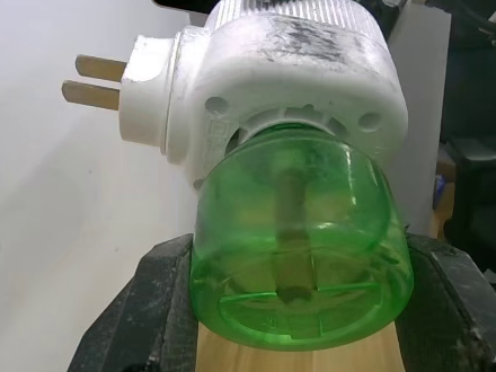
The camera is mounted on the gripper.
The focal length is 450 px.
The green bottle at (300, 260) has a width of 0.04 meters.
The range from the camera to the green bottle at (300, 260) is 0.08 meters.
